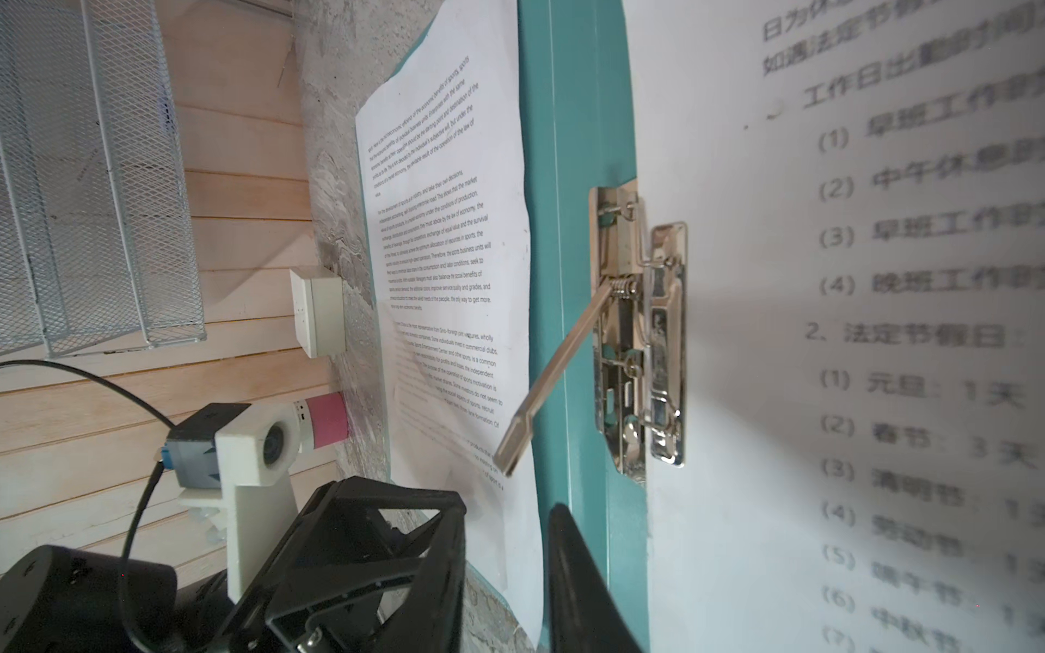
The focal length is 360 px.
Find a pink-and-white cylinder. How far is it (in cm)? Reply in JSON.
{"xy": [321, 422], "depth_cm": 45.9}
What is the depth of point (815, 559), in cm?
9.0
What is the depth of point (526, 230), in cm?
16.1
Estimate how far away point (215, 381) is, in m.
0.530
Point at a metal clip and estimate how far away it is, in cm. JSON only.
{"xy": [639, 338], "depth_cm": 11.8}
